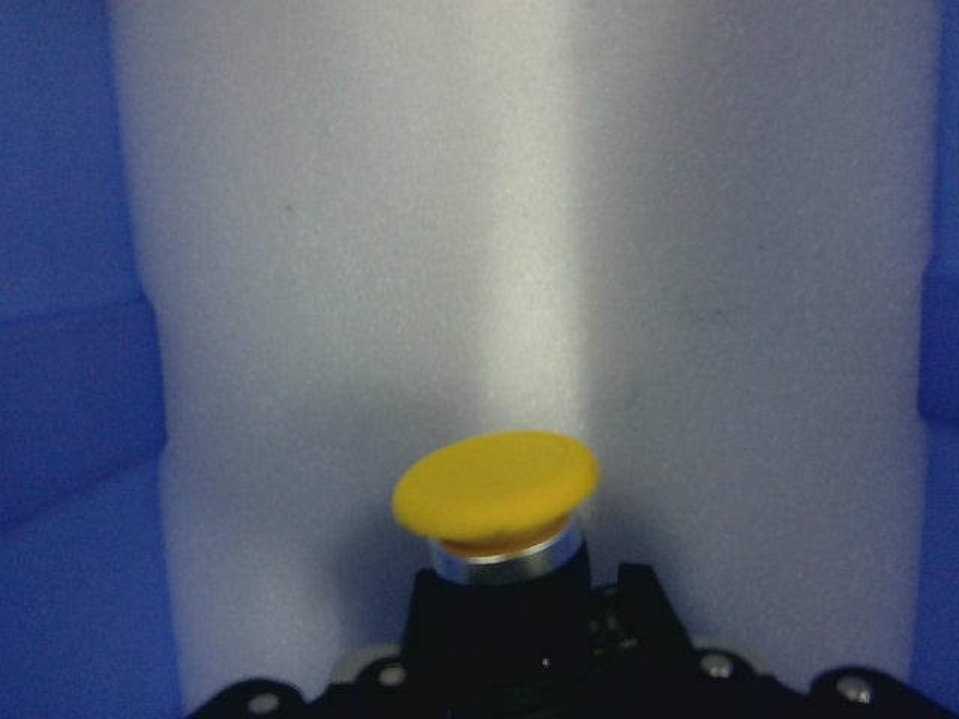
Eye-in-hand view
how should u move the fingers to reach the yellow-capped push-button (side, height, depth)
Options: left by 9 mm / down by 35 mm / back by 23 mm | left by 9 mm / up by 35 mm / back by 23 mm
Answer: left by 9 mm / up by 35 mm / back by 23 mm
